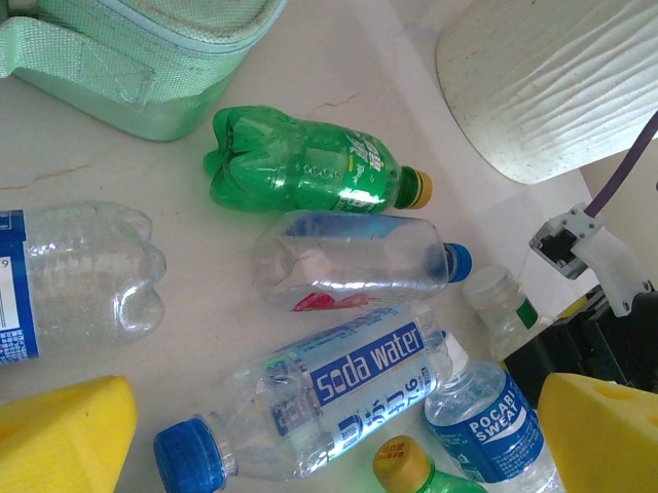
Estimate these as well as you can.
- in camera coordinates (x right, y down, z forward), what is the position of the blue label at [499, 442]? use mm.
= [102, 118, 241]
